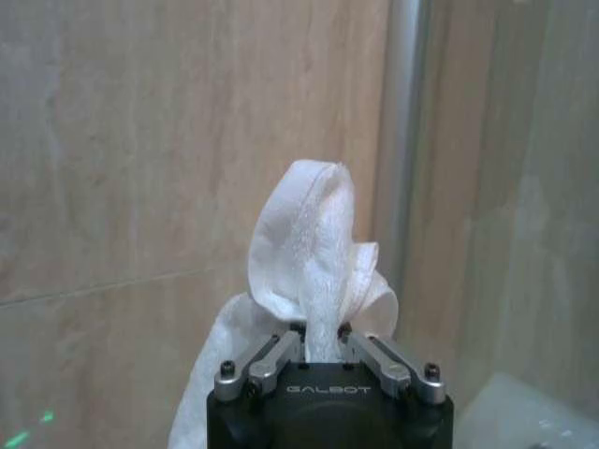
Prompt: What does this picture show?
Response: A black and grey gripper is holding a white cloth in front of a beige tiled wall, with a vertical metal strip and a glassy surface to the right.

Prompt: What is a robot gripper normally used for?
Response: It is used to grasp and move objects.

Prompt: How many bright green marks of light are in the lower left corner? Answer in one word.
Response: Two

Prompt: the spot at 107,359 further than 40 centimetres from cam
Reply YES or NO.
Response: NO

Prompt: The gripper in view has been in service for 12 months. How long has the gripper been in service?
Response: 12 months

